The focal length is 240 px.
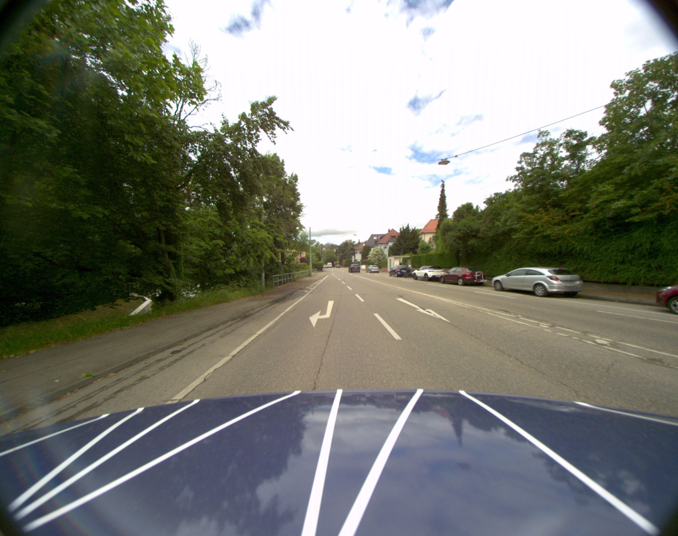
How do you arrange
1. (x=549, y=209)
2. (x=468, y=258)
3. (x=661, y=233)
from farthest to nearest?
1. (x=468, y=258)
2. (x=549, y=209)
3. (x=661, y=233)

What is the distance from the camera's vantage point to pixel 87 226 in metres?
6.61

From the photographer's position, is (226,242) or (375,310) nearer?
(375,310)

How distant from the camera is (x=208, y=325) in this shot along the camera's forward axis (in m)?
7.32

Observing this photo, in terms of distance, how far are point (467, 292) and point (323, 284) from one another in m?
12.9

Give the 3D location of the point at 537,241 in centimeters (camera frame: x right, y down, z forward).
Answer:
(1177, -170, 1419)

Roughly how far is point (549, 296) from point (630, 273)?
116 inches

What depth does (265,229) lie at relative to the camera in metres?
16.3

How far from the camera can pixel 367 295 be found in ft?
44.0

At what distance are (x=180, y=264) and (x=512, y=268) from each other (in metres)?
20.1

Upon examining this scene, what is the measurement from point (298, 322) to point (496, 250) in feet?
59.2

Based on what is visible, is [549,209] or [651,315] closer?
[651,315]

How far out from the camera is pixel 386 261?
155 ft

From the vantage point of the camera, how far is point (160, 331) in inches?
253

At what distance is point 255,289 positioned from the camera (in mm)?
14763

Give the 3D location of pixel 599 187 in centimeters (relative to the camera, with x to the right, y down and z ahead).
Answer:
(1173, -375, 1076)

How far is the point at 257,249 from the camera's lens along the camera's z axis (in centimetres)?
1446

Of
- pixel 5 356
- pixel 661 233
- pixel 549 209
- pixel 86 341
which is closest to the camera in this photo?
pixel 5 356

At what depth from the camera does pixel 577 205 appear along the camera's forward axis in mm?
12290

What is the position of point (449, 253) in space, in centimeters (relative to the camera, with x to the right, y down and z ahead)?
(1144, -182, 2498)

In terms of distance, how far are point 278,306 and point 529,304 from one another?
10583mm

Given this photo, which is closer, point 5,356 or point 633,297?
point 5,356

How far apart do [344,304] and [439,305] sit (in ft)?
12.9
